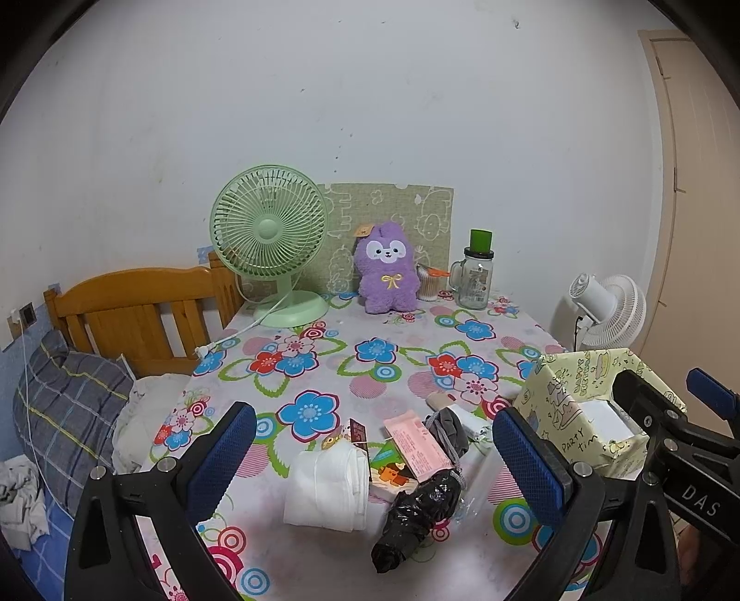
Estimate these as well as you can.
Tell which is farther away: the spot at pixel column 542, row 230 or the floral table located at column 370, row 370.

The spot at pixel column 542, row 230.

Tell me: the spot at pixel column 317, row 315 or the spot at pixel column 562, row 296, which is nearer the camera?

The spot at pixel column 317, row 315.

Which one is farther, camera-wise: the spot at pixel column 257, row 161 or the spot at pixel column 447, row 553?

The spot at pixel column 257, row 161.

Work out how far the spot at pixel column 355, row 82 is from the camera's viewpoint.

50.9 cm.

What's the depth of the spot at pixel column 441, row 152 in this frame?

61.3 cm.

